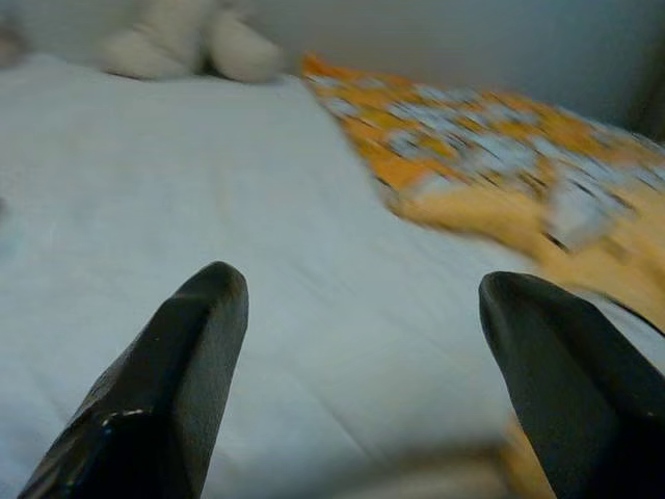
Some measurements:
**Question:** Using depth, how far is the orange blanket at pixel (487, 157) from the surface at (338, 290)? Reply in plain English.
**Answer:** approx 47.8 centimetres

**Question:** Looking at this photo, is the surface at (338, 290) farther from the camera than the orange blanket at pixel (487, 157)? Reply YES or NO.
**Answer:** NO

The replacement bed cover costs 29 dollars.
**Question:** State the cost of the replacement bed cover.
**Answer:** The replacement bed cover costs 29 dollars.

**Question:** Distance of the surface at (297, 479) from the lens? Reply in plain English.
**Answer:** Its depth is about 28.2 centimetres.

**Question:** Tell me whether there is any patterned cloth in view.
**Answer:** Yes, there is.

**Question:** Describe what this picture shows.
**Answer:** A blurry view past two dark gripper fingers shows a pale sheet-like surface with a patterned orange and yellow cloth on the right and a pale plush-looking object at the back.

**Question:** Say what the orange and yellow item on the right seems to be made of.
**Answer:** It seems to be made of soft fabric.

